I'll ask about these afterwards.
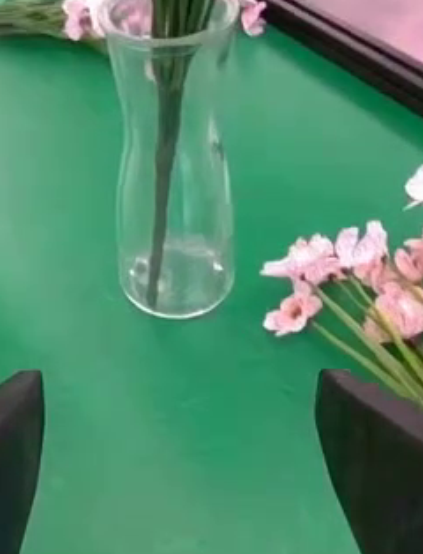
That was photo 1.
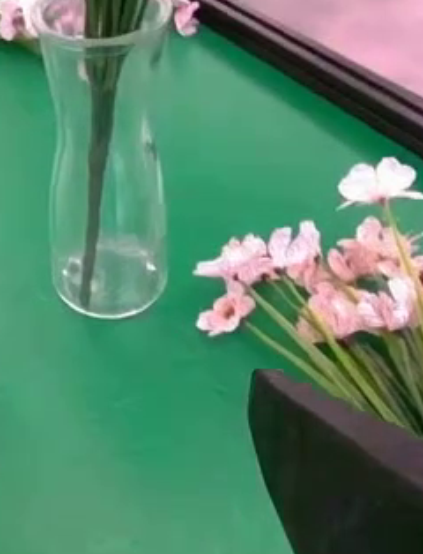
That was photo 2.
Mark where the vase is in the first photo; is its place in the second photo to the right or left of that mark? Left
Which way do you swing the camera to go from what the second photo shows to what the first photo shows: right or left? Left
